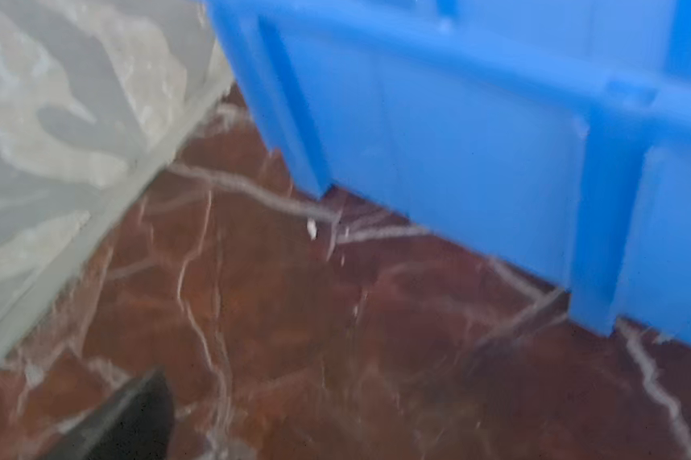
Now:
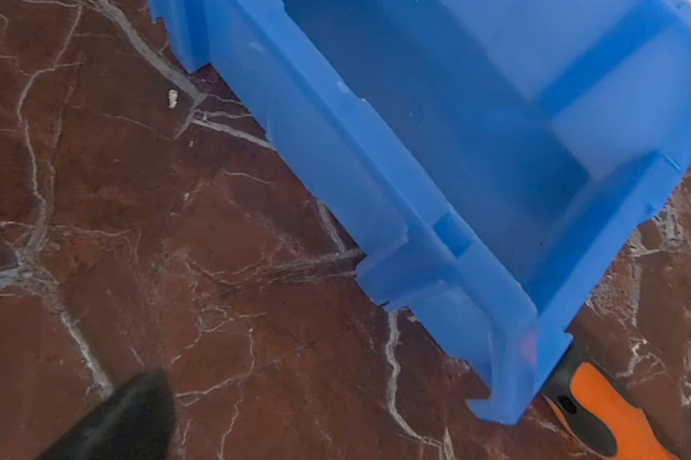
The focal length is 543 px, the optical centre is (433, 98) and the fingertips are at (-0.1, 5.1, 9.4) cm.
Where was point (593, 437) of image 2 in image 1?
out of view
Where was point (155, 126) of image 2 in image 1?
[304, 259]
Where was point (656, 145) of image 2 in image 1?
out of view
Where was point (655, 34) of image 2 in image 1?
out of view
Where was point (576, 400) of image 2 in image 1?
out of view
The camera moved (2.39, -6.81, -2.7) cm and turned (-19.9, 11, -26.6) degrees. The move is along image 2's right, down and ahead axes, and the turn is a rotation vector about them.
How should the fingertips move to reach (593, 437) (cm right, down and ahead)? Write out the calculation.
Same point in image 1: out of view, so can't triangulate
Depth ≈ 24.1 cm
Right of the camera ≈ 7.1 cm
Down from the camera ≈ 14.1 cm
Offset = (right, down, depth) − fingertips = (7.1, 14.1, 24.1) − (-0.1, 5.1, 9.4) = (7.2, 9.0, 14.7) cm
Between the fingers? no
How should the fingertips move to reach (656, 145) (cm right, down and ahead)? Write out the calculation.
Same point in image 1: out of view, so can't triangulate
Depth ≈ 27.3 cm
Right of the camera ≈ 11.2 cm
Down from the camera ≈ 2.2 cm
Offset = (right, down, depth) − fingertips = (11.2, 2.2, 27.3) − (-0.1, 5.1, 9.4) = (11.3, -2.9, 17.9) cm
Between the fingers? no
